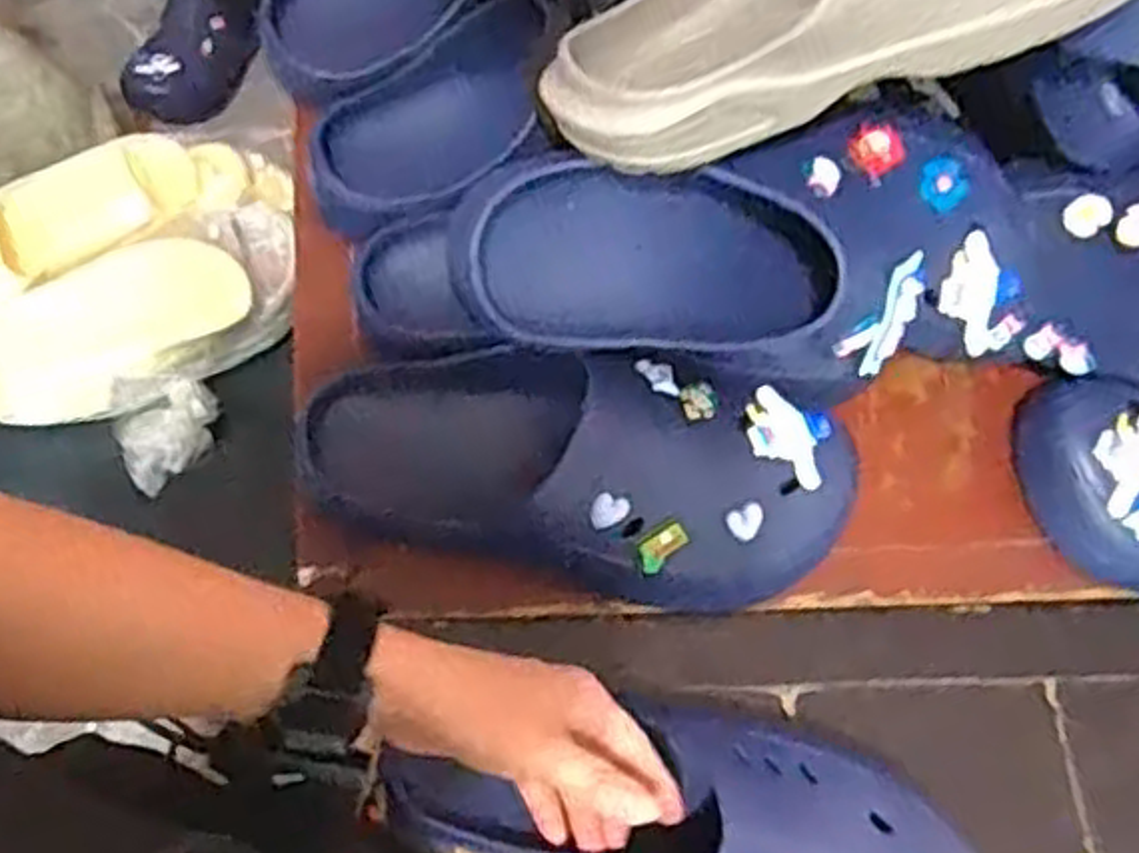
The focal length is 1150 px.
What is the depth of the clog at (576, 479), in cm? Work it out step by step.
Opposite edges: (309, 401), (843, 529)
True size ~ 29.7 cm
Size in the image = sqrt((843 - 309)**2 + (529 - 401)**2) = 549 px
Distance from the camera = focal length * true size / size in the image = 1150 * 29.7 / 549 = 62.2 cm
